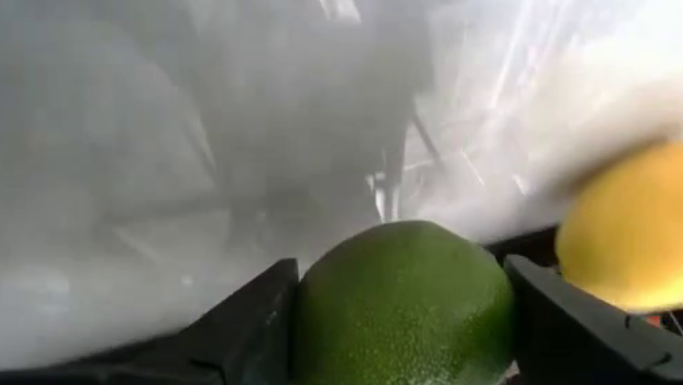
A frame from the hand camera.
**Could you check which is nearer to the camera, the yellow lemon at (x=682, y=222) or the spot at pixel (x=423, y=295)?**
The spot at pixel (x=423, y=295) is nearer the lens.

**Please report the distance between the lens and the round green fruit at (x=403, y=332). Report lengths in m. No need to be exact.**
It's about 0.08 metres away.

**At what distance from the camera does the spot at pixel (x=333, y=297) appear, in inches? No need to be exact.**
Close to 3 inches.

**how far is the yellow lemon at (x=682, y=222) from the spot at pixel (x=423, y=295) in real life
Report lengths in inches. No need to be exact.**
They're about 4 inches apart.

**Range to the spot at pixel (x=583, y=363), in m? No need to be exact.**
0.07 metres, roughly.

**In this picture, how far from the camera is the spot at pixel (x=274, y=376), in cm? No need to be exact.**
It's about 9 centimetres away.

